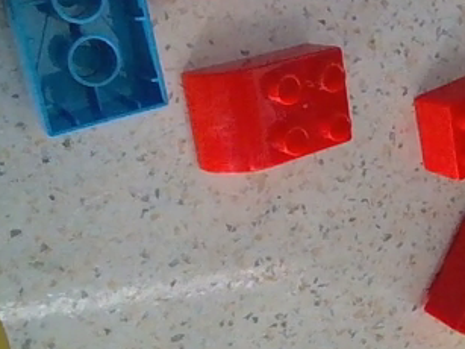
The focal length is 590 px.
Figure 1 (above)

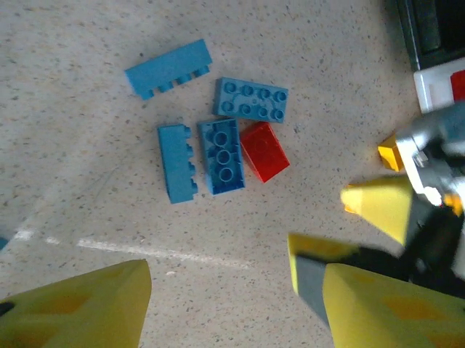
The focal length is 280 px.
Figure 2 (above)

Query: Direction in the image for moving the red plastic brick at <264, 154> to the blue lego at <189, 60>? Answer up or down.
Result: up
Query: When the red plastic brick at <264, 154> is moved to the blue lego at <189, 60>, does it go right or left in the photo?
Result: left
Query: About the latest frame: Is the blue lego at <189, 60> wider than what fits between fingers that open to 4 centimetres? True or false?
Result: false
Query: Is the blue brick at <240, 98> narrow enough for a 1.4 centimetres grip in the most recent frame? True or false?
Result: false
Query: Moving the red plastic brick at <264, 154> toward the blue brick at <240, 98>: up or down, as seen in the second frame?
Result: up
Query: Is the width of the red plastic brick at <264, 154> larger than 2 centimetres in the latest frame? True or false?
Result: true
